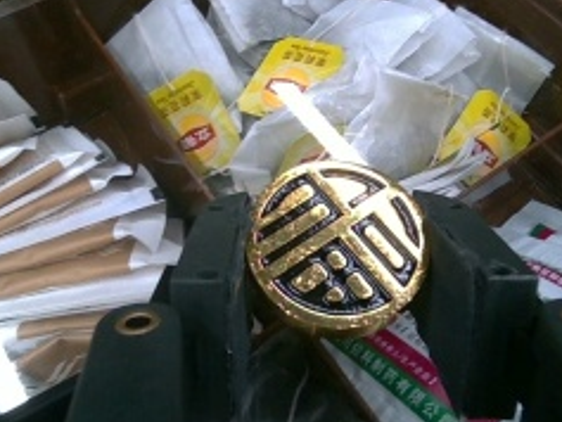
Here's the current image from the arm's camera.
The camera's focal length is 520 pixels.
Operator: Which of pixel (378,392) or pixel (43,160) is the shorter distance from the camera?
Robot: pixel (378,392)
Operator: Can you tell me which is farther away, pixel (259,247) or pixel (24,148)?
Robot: pixel (24,148)
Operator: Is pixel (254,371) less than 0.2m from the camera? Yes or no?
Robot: yes
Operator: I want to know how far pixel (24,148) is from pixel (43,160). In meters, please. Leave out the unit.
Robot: 0.006
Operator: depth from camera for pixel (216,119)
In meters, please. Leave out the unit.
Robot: 0.163
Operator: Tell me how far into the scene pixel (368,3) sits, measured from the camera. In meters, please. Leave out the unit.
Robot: 0.175
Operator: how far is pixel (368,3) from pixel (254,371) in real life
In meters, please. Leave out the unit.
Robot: 0.128
